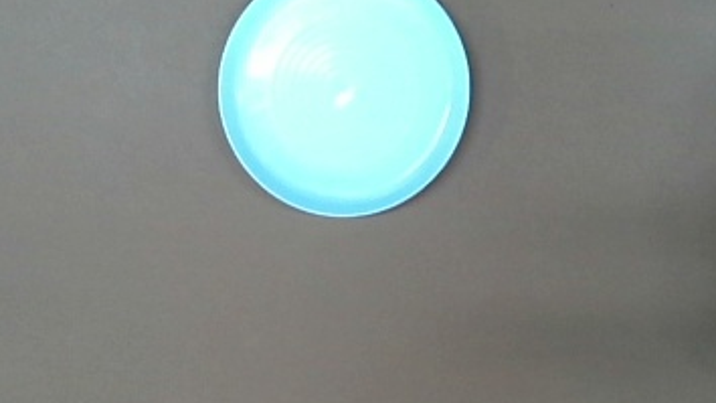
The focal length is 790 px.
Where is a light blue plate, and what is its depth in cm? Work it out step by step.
Position in the image: (342, 73)
Opposite edges: (219, 89), (468, 89)
Size in the image = 468 − 219 = 249 px
Real size ≈ 18.4 cm
Depth = focal length × real size ÷ size in the image = 790 × 18.4 ÷ 249 = 58.4 cm
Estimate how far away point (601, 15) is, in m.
0.569
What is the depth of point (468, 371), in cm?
61.3
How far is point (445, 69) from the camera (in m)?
0.571
